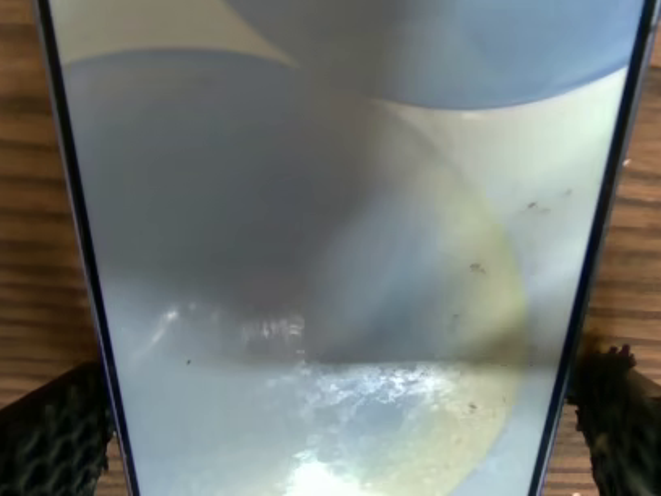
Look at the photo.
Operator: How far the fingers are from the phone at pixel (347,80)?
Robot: 5.8 cm
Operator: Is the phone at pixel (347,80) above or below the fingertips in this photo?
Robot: above
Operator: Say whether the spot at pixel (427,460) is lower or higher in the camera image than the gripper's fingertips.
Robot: lower
